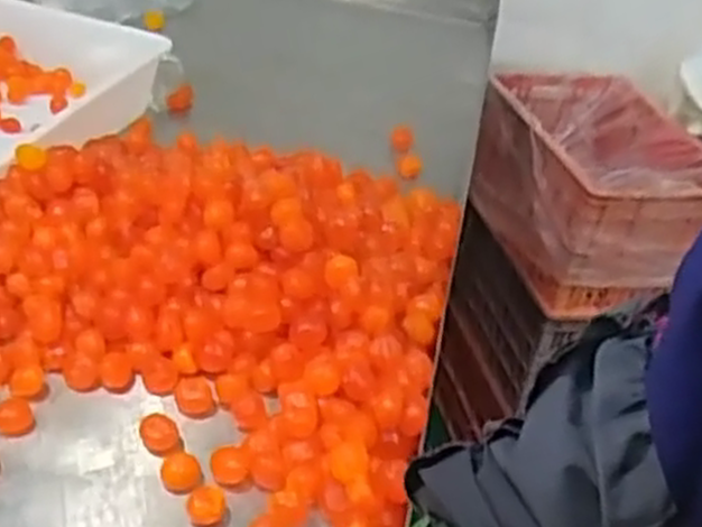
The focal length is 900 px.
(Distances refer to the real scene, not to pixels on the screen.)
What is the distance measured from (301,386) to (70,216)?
27.7 centimetres

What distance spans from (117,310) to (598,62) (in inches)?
48.51

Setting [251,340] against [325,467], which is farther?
[251,340]

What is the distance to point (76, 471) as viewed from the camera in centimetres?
68.2

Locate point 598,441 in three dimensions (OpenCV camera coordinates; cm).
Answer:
(9.3, 6.7, 34.6)

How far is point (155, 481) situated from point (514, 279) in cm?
108.4

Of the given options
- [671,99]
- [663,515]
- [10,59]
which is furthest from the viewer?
[671,99]

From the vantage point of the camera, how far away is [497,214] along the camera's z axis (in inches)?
65.83

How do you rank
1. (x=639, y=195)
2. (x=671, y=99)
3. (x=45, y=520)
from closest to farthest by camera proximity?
(x=45, y=520) < (x=639, y=195) < (x=671, y=99)

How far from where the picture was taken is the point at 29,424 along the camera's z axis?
27.76 inches

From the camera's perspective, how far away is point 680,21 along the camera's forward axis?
1652 millimetres

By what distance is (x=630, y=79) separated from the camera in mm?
1730

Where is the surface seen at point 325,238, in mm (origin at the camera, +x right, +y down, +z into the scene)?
(-26, -25, 894)

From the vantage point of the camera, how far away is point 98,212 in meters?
0.838

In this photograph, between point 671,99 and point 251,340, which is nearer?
point 251,340

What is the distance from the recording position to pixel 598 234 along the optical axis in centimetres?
140.6

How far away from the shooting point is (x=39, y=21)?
1.182m

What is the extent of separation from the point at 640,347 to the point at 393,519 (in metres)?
0.355

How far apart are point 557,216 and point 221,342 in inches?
32.38

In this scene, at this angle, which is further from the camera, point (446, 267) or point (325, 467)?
point (446, 267)

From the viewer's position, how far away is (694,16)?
5.401 ft

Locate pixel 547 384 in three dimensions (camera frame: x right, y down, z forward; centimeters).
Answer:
(8.1, 5.0, 38.0)

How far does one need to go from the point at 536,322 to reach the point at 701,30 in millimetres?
601
